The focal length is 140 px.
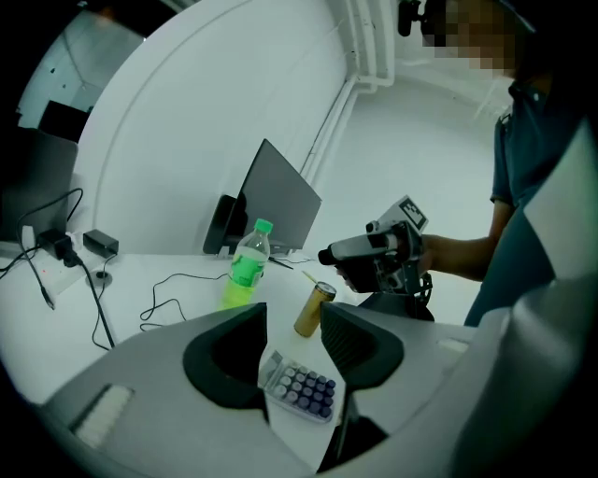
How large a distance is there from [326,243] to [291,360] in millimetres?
1090

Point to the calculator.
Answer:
(299, 387)

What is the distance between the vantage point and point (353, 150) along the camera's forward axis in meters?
1.190

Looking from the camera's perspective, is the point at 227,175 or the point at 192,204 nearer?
the point at 192,204

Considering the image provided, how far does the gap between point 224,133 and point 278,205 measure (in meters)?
0.365

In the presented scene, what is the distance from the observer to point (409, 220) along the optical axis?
182mm

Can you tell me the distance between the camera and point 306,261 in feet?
3.677

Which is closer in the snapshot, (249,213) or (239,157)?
(249,213)

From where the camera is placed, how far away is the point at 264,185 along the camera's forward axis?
1.515 ft

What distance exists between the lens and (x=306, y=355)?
0.263 m

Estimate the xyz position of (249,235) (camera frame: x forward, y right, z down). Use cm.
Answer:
(24.1, -8.5, -0.3)

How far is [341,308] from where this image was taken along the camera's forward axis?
79 mm

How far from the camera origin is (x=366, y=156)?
1.142 m

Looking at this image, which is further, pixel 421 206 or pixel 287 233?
pixel 421 206

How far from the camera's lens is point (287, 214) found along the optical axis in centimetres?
65.1

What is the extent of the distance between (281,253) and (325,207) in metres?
0.598

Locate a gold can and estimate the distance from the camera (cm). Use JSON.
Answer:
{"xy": [313, 309], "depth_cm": 31.3}

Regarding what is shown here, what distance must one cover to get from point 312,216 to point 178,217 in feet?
2.323

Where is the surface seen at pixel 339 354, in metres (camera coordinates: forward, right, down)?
(0.069, 0.025, 0.071)
